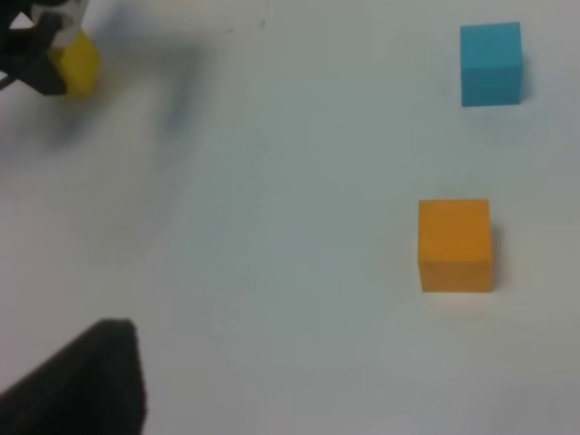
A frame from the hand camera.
Prompt: How far across, left or right, is the orange cube at pixel (454, 232) from the jaws?
Response: right by 2.6 inches

Prompt: How far does the hand have to reach forward to get level with the orange cube at pixel (454, 232)?
Response: 8.6 inches

Prompt: Should the end effector go left or right so it's aligned with the small matte yellow cube at pixel (77, 61)?
Response: left

Prompt: How far does the arm still need to advance before the fingertips are even with the small matte yellow cube at pixel (77, 61)?
Response: 15.2 inches

